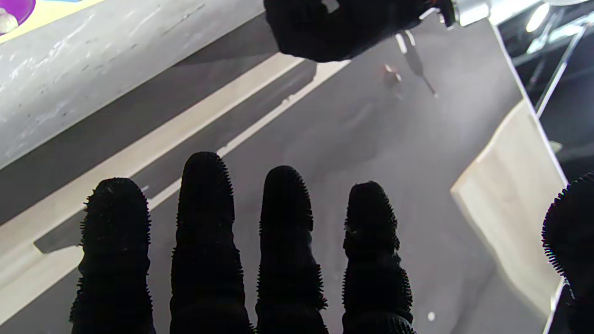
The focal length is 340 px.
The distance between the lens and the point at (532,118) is 1.18 meters.
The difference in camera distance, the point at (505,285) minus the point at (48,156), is 0.53 meters.
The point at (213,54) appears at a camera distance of 0.61 meters.
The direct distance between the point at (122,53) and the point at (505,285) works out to 1.12 meters.
